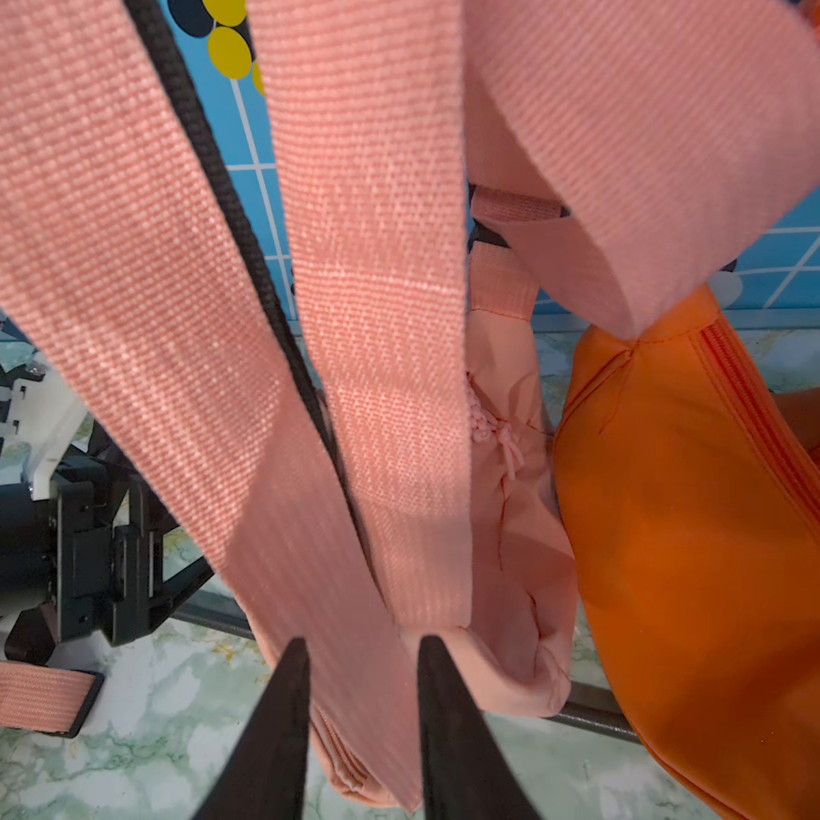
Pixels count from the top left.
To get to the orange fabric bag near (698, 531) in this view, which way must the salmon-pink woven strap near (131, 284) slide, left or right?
right
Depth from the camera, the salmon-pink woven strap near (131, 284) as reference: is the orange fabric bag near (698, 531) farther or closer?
farther
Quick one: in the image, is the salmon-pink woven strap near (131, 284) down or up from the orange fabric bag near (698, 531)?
up
